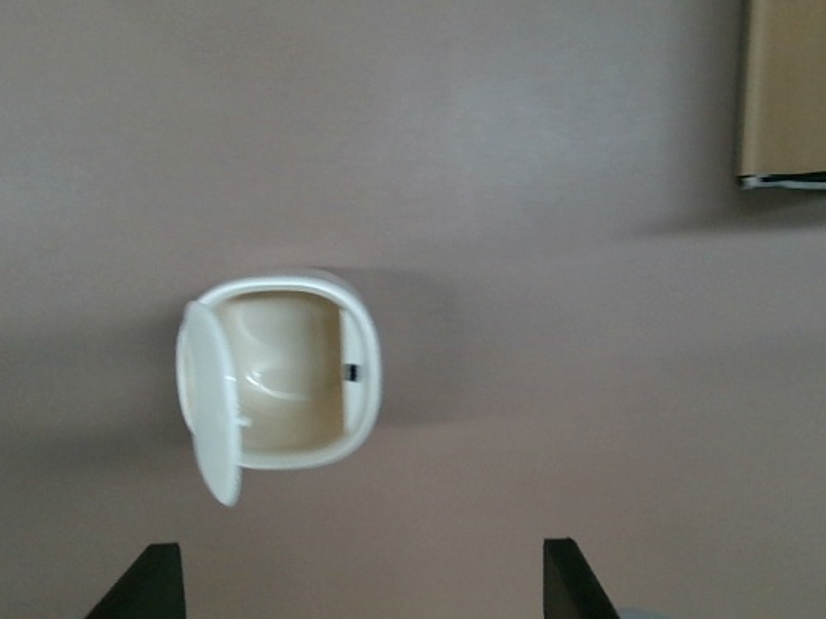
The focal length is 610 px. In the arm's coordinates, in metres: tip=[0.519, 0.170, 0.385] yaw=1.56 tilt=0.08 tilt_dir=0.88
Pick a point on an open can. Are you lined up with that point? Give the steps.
Open can: at (372, 372)
Spot straight below the gripper: (371, 338)
Error right in the image ≈ 0.000 m
Error up in the image ≈ -0.023 m
Image right, in the arm's axes = (cos(yaw), sin(yaw)) = (cos(1.56), sin(1.56)) = (0.011, 1.000)
Image up, in the arm's axes = (-sin(yaw), cos(yaw)) = (-1.000, 0.011)
Move = error right × image right + error up × image up = 0.000 × (0.011, 1.000) + (-0.023) × (-1.000, 0.011) = (0.023, 0.000) m
Target = tip + move = (0.519, 0.170) + (0.023, 0.000) = (0.542, 0.170) m
Length of the move = √(0.023² + 0.000²) = 0.023 m
Lined up (within 0.02 m)? 0.023 ≥ 0.02, so no
